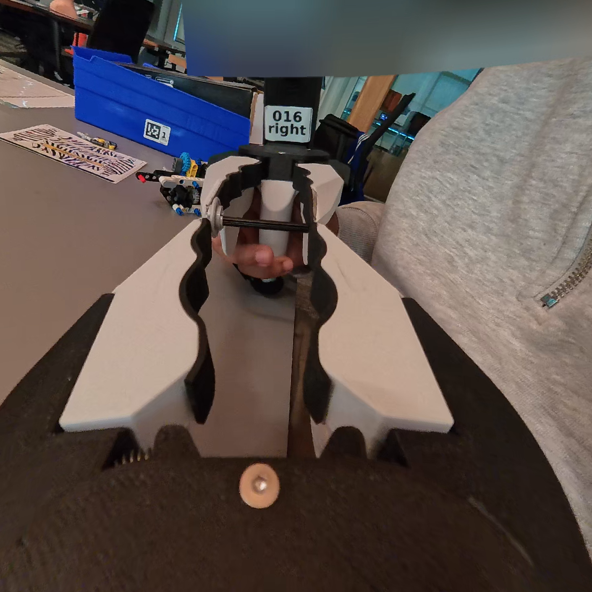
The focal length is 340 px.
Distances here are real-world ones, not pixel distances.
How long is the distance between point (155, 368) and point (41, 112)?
1.959 feet

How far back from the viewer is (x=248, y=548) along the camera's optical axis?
48 millimetres

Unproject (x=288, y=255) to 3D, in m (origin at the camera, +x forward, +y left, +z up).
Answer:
(0.255, 0.006, 0.033)

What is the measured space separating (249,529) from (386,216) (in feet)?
0.808

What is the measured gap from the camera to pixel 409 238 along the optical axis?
238 millimetres

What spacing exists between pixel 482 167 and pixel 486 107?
1.95 inches

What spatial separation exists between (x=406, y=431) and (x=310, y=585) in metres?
0.030

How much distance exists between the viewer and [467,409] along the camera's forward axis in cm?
7.1

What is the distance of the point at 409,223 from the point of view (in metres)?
0.242

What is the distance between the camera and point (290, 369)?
256mm

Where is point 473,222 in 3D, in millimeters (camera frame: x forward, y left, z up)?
(214, -108, 47)

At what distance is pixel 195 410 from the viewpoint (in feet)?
0.249

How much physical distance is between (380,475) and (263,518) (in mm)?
19

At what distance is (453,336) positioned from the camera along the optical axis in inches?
7.31

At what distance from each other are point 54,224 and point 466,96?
347mm

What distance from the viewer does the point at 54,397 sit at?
6.5 centimetres

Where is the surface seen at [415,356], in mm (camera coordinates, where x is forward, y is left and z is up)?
(80, -26, -12)

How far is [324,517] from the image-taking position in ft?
0.169
